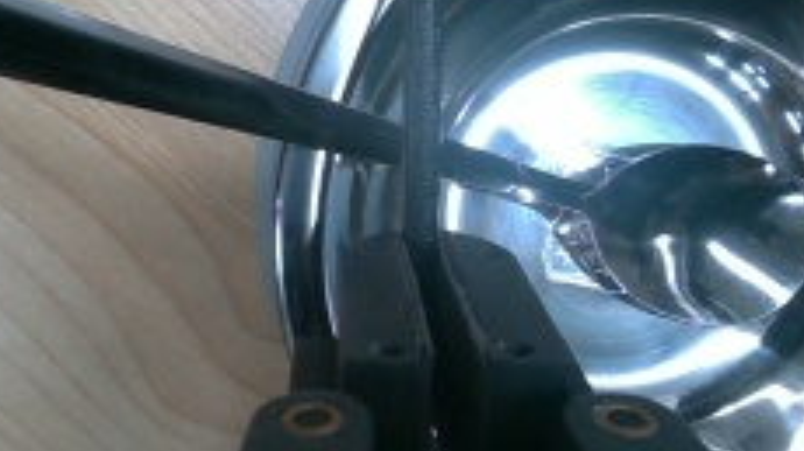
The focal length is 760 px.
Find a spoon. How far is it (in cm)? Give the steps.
Location: (683, 222)
Edges: (629, 159), (629, 298)
Apparent size = 298 - 159 = 139 px
Physical size ≈ 2.7 cm
Distance from the camera = focal length · physical size / apparent size = 760 · 2.7 / 139 = 14.8 cm
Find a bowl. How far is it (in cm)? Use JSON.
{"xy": [798, 1], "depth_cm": 12.3}
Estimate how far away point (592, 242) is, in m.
0.148
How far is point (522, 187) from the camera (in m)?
0.144
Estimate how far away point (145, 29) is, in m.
0.159
